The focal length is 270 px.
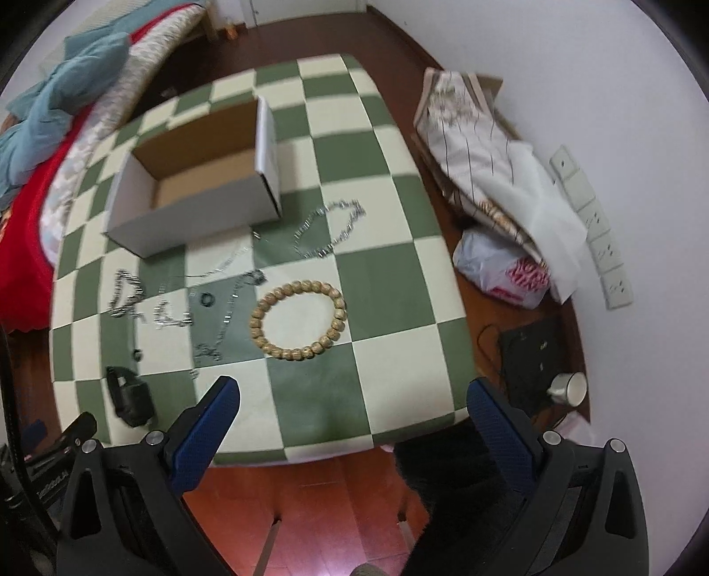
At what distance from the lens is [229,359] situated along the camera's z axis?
0.22 metres

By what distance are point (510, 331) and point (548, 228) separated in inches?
12.41

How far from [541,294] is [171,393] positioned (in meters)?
0.80

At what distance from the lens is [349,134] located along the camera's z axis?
0.28 meters

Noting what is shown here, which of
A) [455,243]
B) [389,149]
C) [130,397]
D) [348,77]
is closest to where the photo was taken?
[130,397]

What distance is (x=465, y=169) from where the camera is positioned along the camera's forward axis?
1.859 ft

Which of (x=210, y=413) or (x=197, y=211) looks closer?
(x=210, y=413)

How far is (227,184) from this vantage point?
0.614ft

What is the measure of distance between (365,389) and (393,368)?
0.097ft

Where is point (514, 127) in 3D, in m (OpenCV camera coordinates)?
(0.514, -0.552, 0.623)

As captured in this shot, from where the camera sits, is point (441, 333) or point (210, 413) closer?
point (210, 413)

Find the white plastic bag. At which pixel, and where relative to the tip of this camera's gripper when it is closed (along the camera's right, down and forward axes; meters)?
[505, 273], offset (0.361, -0.102, 0.444)

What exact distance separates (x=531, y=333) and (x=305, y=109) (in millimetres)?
747

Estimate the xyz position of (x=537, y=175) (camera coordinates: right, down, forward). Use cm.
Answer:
(40.6, -27.7, 45.2)

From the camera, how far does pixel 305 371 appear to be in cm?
22.3

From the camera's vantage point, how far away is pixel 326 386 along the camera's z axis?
220mm

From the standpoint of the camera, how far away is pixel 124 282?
23.8 centimetres

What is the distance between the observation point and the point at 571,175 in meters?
0.49
